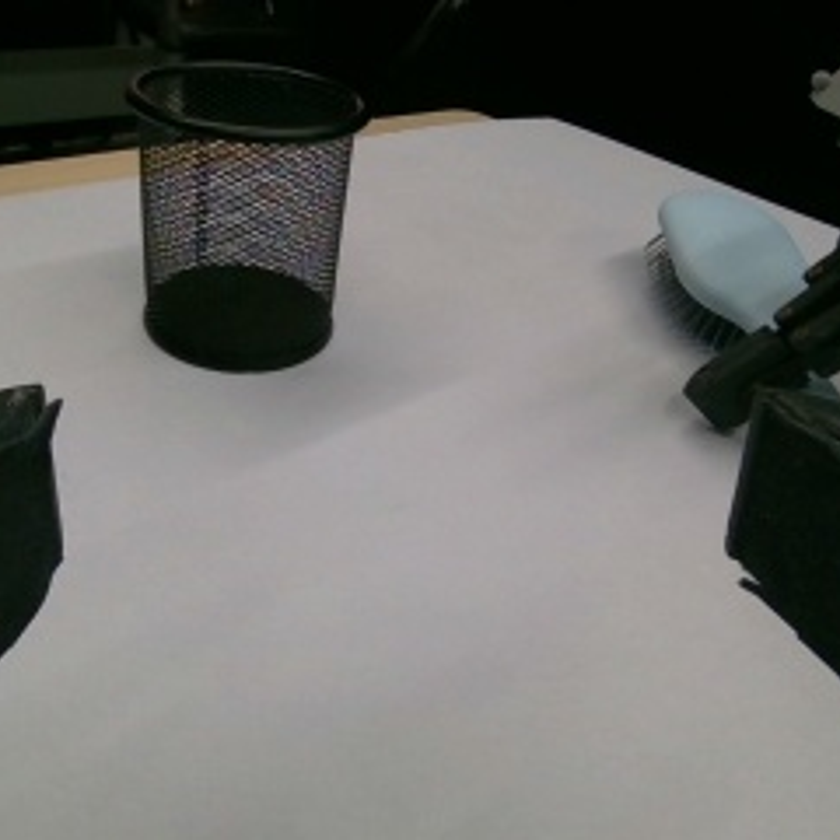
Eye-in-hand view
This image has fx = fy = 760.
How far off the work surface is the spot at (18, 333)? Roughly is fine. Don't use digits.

zero millimetres

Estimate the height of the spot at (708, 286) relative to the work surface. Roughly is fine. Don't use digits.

thirty-three millimetres

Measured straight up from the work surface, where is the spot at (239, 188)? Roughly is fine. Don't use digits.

seventy-eight millimetres

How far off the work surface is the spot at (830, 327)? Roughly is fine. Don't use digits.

sixty-one millimetres

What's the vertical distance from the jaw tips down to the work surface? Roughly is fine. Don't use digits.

one hundred eleven millimetres

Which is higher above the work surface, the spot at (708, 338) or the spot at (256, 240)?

the spot at (256, 240)

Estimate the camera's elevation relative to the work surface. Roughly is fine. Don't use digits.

one hundred seventy-nine millimetres

